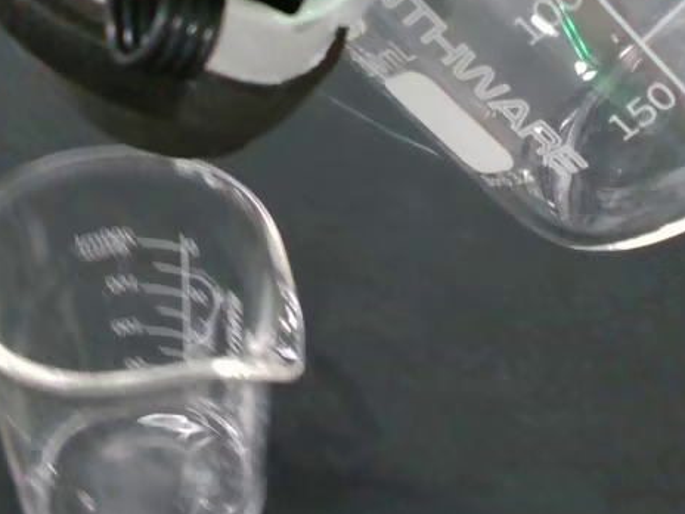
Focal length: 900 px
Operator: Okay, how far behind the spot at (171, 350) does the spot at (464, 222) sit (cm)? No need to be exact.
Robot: around 10 cm
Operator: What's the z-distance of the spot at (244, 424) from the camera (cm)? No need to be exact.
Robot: around 25 cm
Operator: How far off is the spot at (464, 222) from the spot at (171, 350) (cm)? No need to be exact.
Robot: around 14 cm
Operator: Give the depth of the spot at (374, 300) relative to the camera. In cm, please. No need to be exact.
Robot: around 32 cm
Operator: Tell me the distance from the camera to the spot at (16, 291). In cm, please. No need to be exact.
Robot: around 21 cm
